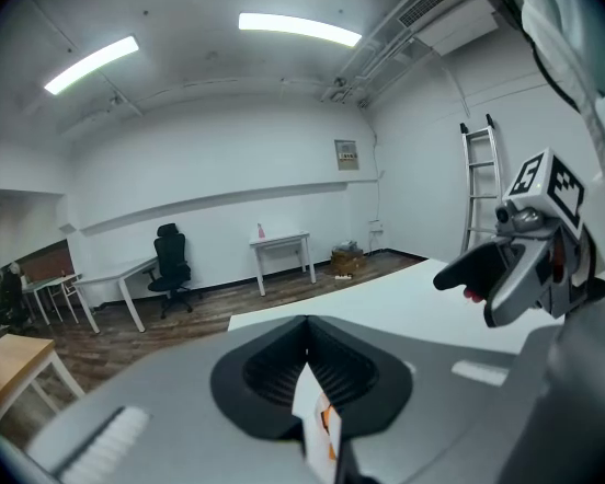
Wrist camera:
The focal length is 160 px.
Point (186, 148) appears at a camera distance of 5.7ft.
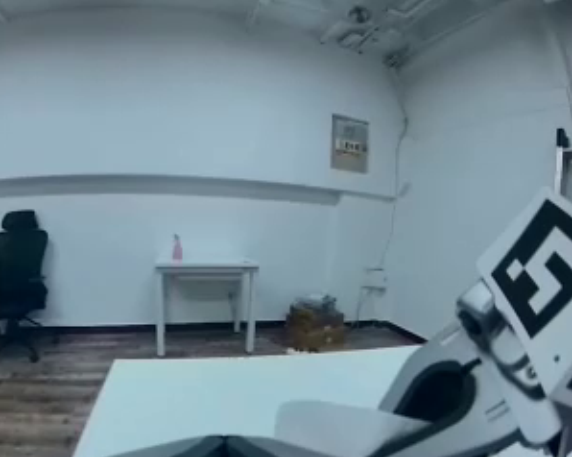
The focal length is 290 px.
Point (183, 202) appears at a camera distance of 7.3ft.
